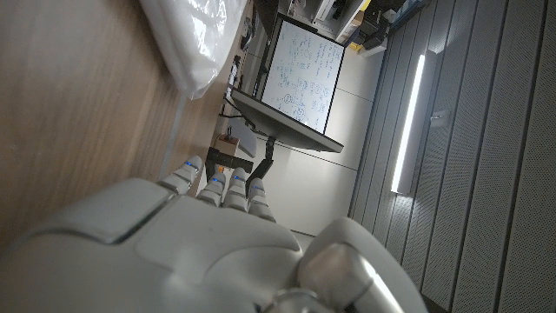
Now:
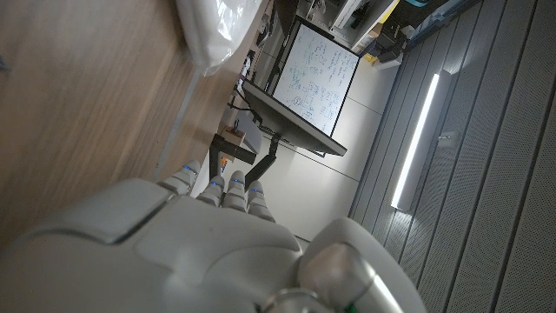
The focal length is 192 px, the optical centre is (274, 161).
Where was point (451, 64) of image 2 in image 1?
[435, 43]
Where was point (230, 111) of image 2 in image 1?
[222, 119]
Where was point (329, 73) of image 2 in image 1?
[316, 67]
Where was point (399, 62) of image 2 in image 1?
[384, 47]
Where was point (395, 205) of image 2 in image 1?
[395, 190]
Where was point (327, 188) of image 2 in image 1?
[326, 180]
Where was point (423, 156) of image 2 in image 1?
[417, 138]
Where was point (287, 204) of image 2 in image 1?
[288, 202]
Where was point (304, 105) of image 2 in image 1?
[295, 102]
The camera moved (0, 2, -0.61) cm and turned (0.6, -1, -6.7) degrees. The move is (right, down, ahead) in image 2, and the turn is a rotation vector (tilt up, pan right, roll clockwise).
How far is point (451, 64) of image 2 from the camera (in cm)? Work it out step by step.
In image 1: (435, 43)
Lens distortion: small, but non-square pixels can throw off triangulation
Depth by eye ≈ 177.4 cm
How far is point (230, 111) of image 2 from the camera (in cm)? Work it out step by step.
In image 1: (222, 119)
Lens distortion: small
With the camera's turn undone = (222, 119) rotated by (-0.6, 1, 6.7) degrees = (231, 116)
Parallax in y = 116 − 111 = 5 px, too small to triangulate
Depth by eye ≈ 91.7 cm
